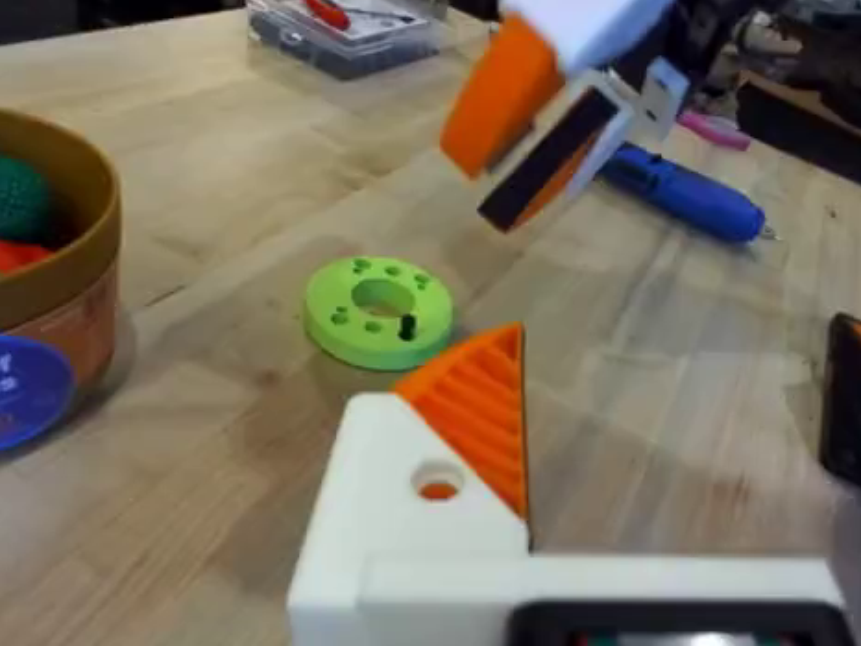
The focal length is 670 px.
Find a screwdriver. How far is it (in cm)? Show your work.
Position in the image: (673, 187)
Endpoints: (683, 218), (702, 176)
Span in pixels = sqrt((702 - 683)**2 + (218 - 176)**2) = 46 px
Real span ~ 4.2 cm
Depth = focal length * real span / span in pixels = 670 * 4.2 / 46 = 61.2 cm
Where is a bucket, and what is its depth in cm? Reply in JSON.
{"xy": [24, 322], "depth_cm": 24.2}
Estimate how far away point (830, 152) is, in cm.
172.1
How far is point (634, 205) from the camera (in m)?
0.642
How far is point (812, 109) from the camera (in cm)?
170.8
